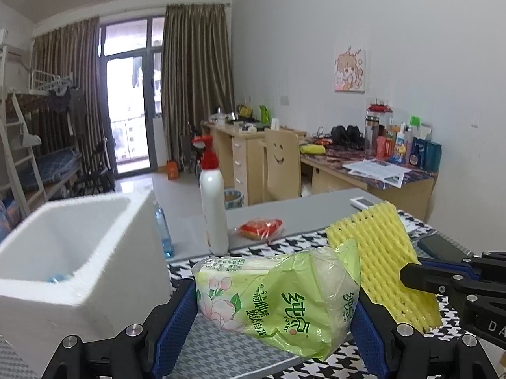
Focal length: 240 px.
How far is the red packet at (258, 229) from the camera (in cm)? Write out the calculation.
True size ≈ 7.9 cm
Edges: (238, 229), (279, 229)
Size in pixels = 279 - 238 = 41 px
Distance = focal length · true size / size in pixels = 240 · 7.9 / 41 = 46.2 cm
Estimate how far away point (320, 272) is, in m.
0.091
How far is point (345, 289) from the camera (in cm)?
9.2
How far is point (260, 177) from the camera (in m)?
1.954
